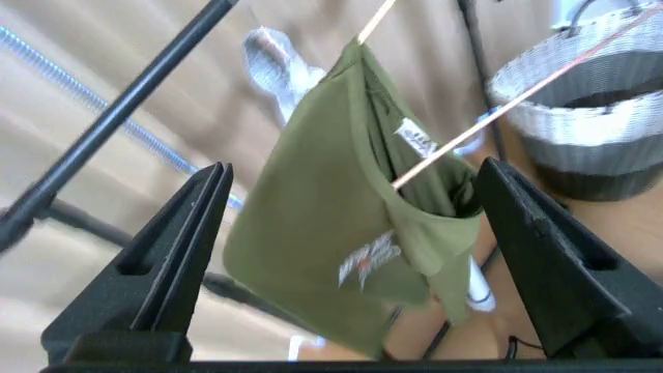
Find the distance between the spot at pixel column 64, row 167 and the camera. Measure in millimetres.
Around 353 millimetres.
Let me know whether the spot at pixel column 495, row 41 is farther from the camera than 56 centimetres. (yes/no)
yes
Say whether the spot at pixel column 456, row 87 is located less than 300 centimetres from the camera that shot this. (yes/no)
yes
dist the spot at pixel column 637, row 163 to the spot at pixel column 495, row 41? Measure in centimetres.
About 52.2 centimetres.
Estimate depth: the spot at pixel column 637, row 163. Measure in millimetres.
It's roughly 879 millimetres from the lens.
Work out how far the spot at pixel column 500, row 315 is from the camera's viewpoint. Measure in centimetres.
I'd estimate 105.2 centimetres.
